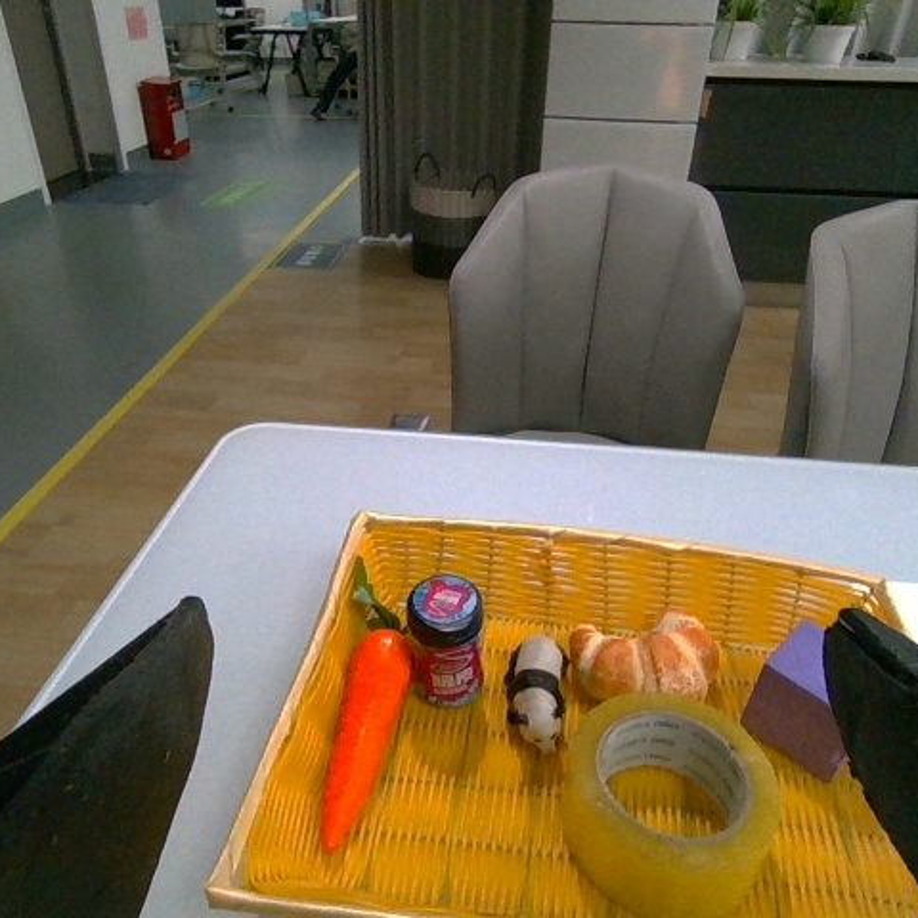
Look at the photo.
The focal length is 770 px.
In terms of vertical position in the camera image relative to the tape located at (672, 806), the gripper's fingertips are further up.
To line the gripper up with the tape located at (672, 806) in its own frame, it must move 32 centimeters down.
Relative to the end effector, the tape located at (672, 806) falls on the right.
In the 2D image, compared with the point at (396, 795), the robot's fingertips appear higher.
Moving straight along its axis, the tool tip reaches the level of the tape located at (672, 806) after 21 centimeters.
